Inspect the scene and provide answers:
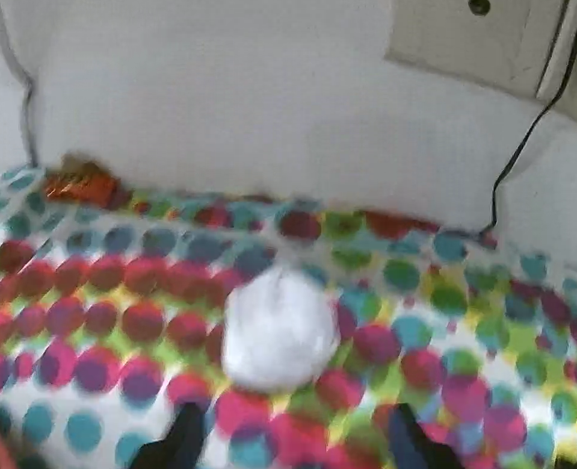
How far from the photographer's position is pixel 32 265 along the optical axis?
227mm

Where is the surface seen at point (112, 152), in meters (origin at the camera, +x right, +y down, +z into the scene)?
(-0.137, -0.070, 0.264)

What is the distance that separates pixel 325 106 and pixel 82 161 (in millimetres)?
200

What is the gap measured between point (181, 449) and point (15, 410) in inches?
6.46

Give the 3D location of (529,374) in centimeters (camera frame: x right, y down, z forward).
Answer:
(14.4, 7.5, 17.3)

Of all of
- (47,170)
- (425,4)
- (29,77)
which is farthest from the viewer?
(47,170)

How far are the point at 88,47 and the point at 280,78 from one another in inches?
5.16

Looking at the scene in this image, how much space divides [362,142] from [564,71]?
5.06 inches

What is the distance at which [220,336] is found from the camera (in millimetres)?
193

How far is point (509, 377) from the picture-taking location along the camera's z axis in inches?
6.80

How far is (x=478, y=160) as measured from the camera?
20.3 centimetres

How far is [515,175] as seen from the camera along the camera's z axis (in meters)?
0.20

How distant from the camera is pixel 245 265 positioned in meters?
0.23

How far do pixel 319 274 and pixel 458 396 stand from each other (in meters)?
0.11

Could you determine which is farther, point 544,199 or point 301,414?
point 544,199

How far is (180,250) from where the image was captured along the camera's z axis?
235 millimetres

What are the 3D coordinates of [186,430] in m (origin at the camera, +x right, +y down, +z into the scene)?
(-0.029, 0.052, 0.088)

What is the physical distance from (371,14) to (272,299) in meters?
0.15

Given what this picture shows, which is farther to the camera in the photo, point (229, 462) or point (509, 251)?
point (509, 251)

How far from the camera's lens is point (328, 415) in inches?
6.42

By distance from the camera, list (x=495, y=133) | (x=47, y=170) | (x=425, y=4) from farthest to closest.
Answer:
1. (x=47, y=170)
2. (x=495, y=133)
3. (x=425, y=4)

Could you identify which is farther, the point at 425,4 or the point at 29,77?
the point at 29,77

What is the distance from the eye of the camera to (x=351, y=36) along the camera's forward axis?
0.561 ft
